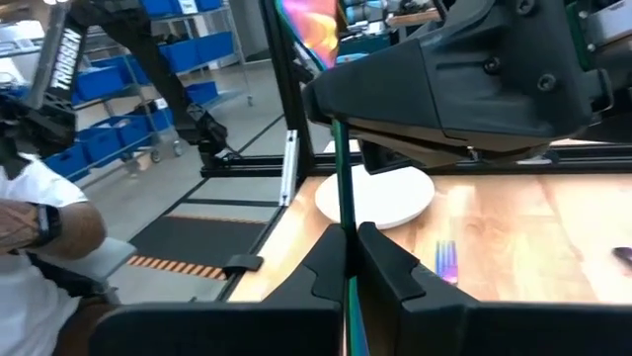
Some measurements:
**Question:** Is pixel (161, 164) nearer to the point the photo was taken from than pixel (435, 232)?
**Answer:** No

**Question:** Is pixel (462, 266) nearer to the point the photo was taken from than pixel (56, 313)?
**Answer:** Yes

**Question:** Is pixel (291, 120) nearer to the point the photo was taken from than pixel (138, 133)?
**Answer:** Yes

**Question:** What's the depth of pixel (561, 168) in this frame in millimetres? A rough figure will do.
**Answer:** 523 millimeters

**Question:** Tell me the distance between pixel (462, 266) and pixel (138, 133). [millimetres] A rough figure will do.
**Answer:** 3783 millimeters

